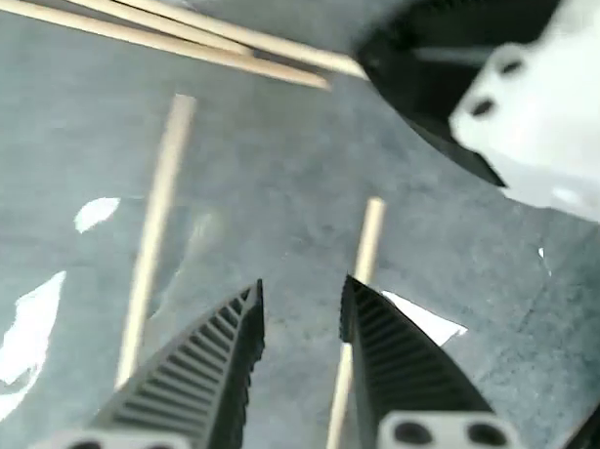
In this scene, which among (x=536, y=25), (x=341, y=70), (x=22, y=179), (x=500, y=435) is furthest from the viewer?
(x=22, y=179)

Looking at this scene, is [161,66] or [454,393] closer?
[454,393]

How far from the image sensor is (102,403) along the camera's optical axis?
0.747 feet

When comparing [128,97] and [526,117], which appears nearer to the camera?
[526,117]

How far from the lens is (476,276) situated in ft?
0.651

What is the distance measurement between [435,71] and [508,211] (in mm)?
94

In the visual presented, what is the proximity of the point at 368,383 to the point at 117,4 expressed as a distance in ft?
0.620

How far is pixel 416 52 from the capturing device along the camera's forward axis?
0.440 ft

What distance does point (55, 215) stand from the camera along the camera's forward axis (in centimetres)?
21.3

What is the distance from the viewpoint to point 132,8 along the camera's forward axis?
19.2cm

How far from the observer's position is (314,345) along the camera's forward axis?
0.211m

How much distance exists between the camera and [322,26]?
0.189m

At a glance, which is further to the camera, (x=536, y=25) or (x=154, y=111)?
(x=154, y=111)

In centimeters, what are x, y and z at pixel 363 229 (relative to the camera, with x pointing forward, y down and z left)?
(20.0, 0.2, -2.9)

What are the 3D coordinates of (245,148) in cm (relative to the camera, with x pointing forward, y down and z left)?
(20.0, -3.4, 2.5)

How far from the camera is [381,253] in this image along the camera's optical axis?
0.660ft

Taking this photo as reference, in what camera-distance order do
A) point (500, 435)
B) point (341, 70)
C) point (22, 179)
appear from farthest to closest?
point (22, 179) > point (341, 70) > point (500, 435)

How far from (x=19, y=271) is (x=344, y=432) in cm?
17.9

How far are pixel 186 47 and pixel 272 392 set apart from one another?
166 millimetres

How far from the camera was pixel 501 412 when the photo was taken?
8.20 inches

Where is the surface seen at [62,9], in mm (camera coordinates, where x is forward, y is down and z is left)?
(196, -96, 106)

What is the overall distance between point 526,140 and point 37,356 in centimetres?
24.1
